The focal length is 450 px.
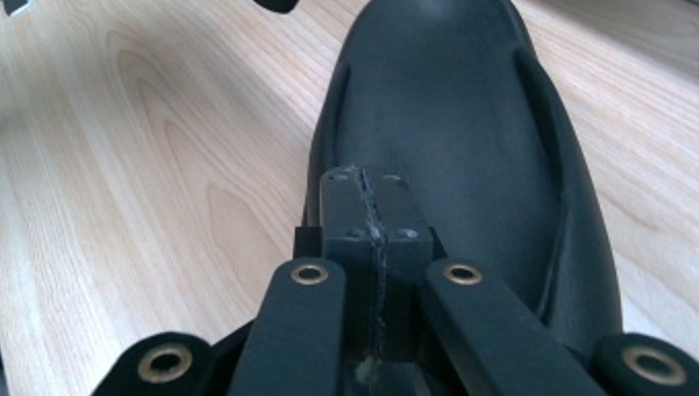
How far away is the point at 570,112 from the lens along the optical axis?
205 mm

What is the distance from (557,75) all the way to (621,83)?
0.087 ft

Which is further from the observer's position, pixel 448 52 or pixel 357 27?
pixel 357 27

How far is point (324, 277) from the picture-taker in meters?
0.070

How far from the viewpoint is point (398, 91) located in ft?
0.670

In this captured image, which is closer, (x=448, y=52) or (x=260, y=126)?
(x=448, y=52)

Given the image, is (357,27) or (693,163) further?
(357,27)

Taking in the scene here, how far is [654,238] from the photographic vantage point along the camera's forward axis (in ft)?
0.572

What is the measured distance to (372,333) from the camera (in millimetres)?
80

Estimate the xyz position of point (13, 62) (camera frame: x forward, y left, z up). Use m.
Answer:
(0.321, 0.257, 0.103)

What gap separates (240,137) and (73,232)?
0.341ft

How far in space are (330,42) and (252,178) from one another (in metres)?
0.096

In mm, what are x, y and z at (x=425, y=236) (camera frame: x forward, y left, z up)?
(77, -13, -6)

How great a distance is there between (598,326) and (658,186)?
3.43 inches

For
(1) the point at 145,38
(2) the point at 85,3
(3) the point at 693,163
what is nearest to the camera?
(3) the point at 693,163

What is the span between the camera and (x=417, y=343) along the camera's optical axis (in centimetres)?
7.9

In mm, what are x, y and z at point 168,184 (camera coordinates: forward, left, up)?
(235, 97, 7)

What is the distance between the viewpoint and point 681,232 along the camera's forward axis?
0.569ft

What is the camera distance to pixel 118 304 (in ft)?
0.681

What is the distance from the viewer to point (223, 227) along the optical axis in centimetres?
21.5

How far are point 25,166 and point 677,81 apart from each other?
0.353 meters

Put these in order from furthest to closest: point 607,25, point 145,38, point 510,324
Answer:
point 145,38 > point 607,25 > point 510,324
